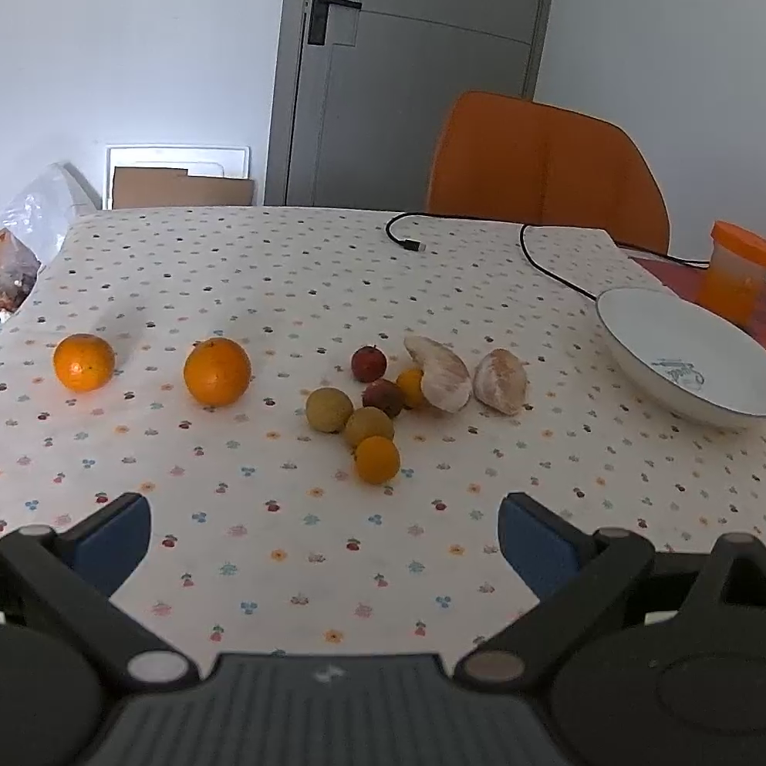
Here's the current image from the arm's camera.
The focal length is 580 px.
With view-space z negative in front of the camera, would the small orange fruit @ (219,368) or the orange-lidded cup have a z of smaller magnitude? Answer the orange-lidded cup or the small orange fruit @ (219,368).

The small orange fruit

If the orange-lidded cup should be pushed toward the small orange fruit @ (219,368), do the fingers go on its right or left side in the camera image?

Right

Suppose someone stood far beyond both objects, looking straight back toward the camera. Which would be farther from them, the orange-lidded cup or the small orange fruit @ (219,368)?

The small orange fruit

From the viewpoint of someone facing the lens, which side is the small orange fruit @ (219,368) on when compared to the orange-lidded cup, right or left?

Right

Hit the plate @ (703,368) from its right side, as seen in the image: would it move toward the picture's middle?

Yes

